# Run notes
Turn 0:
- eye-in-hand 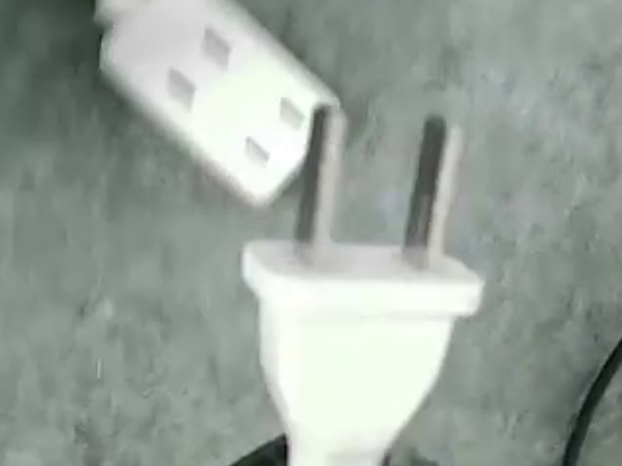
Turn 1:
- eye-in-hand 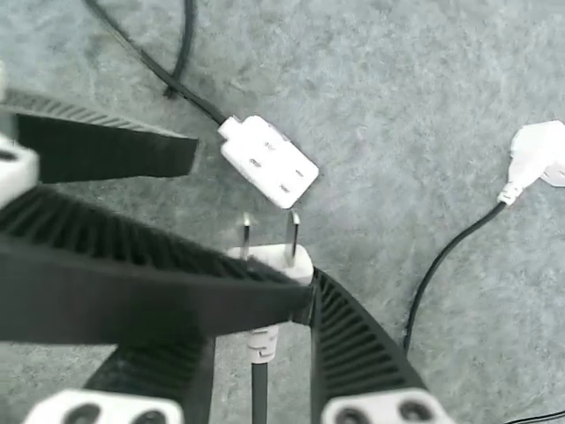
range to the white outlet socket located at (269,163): 21.8 centimeters
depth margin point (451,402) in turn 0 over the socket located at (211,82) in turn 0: 3.5 centimeters
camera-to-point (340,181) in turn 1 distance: 24.7 centimeters
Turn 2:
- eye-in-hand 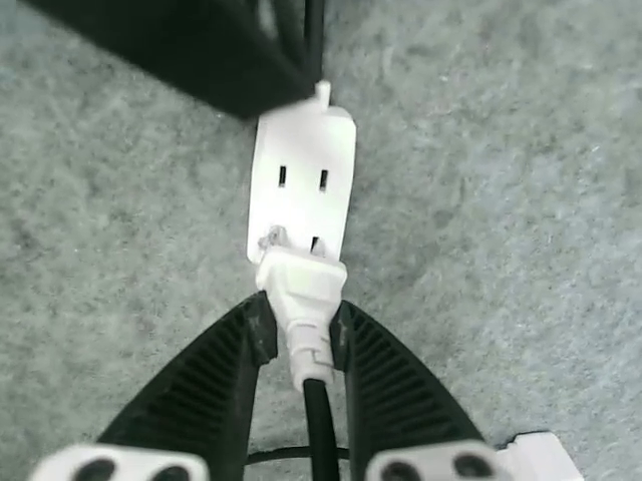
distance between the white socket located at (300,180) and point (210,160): 3.4 centimeters
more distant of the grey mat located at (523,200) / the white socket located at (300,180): the grey mat
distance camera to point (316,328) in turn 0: 10.3 centimeters
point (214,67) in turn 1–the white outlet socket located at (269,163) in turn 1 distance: 6.3 centimeters
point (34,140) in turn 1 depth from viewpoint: 11.3 centimeters
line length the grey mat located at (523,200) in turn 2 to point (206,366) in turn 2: 12.4 centimeters
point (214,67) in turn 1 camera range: 22.5 centimeters
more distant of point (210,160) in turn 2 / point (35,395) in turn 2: point (35,395) in turn 2
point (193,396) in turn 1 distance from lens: 7.9 centimeters
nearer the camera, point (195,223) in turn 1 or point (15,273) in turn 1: point (15,273) in turn 1
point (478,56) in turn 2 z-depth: 13.8 centimeters
